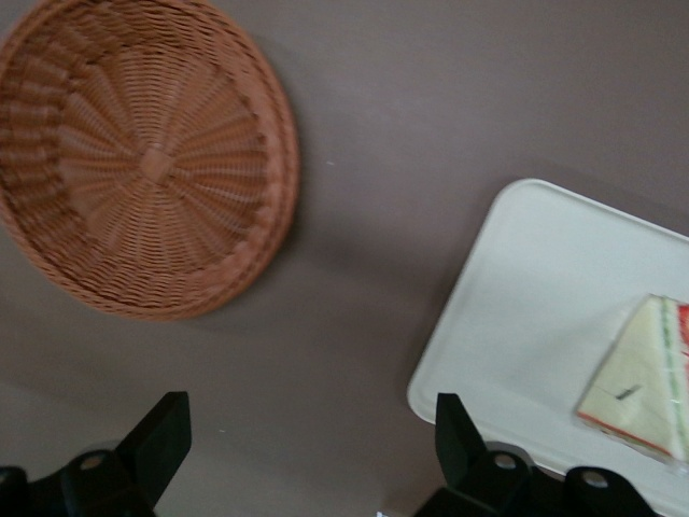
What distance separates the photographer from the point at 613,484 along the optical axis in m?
0.092

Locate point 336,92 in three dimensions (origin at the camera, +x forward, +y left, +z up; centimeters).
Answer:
(38.4, 1.0, 15.9)

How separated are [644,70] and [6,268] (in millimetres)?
666

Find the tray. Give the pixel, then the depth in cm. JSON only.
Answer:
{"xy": [538, 292], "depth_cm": 40.2}

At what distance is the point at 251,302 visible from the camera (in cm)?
44.0

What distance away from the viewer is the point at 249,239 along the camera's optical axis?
0.400 m

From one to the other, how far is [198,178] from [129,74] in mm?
114

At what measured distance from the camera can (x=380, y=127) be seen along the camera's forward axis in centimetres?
38.7

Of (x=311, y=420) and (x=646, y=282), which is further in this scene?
(x=311, y=420)

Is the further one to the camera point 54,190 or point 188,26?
point 54,190

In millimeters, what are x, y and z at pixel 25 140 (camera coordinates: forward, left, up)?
(394, 306, 117)

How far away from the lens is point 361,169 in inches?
15.65

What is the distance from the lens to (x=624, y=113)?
36.2 centimetres

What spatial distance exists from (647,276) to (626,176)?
9.7 centimetres

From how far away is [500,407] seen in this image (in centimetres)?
43.2

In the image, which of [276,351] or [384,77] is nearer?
[384,77]

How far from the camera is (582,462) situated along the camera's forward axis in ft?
1.433

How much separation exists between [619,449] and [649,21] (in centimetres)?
40.3
